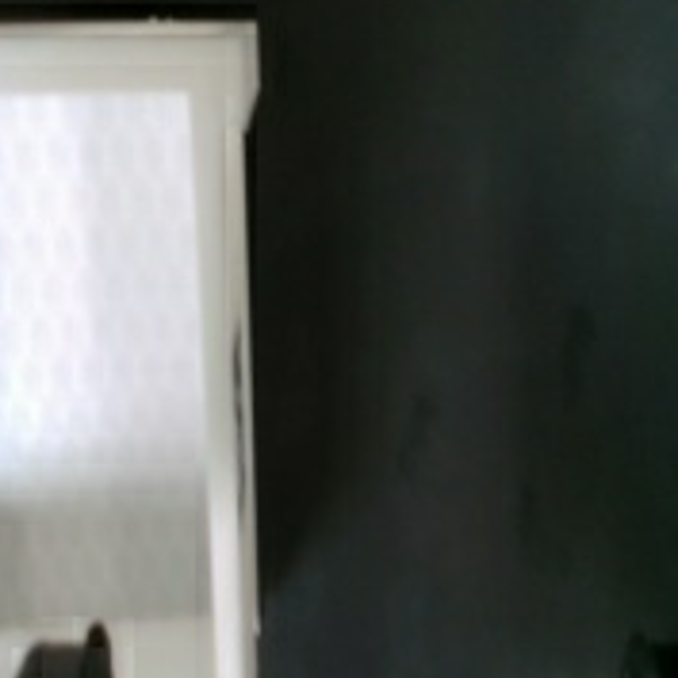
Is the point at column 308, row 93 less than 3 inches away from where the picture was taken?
No.
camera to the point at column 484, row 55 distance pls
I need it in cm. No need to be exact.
14
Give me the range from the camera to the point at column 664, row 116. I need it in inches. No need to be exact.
6
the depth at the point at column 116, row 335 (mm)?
139
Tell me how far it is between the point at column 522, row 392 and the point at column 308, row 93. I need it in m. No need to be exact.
0.07
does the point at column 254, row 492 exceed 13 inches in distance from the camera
No.
